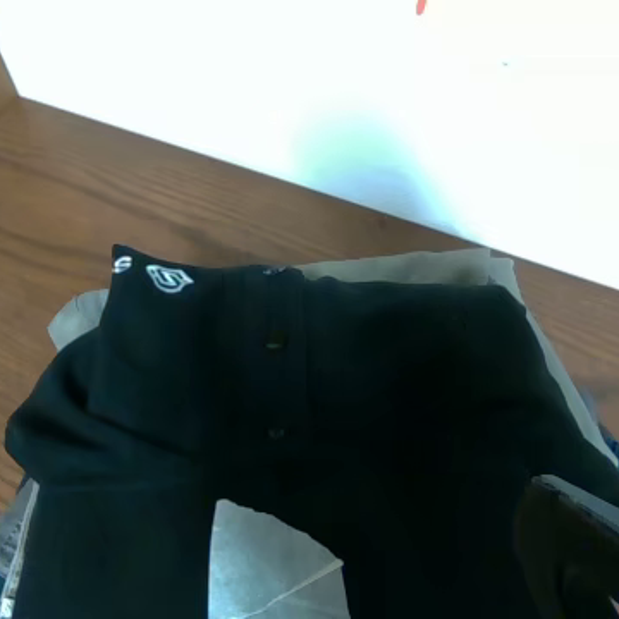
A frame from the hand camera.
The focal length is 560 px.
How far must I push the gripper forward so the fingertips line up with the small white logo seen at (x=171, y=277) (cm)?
17.4 cm
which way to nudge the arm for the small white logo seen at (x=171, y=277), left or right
left
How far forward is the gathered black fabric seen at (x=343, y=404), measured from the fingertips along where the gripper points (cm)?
11.8 cm
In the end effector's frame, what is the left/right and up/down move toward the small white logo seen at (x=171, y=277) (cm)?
left 3.9 cm, down 3.1 cm
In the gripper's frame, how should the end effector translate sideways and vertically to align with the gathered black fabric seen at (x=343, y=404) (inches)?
right 1.5 in, down 2.5 in
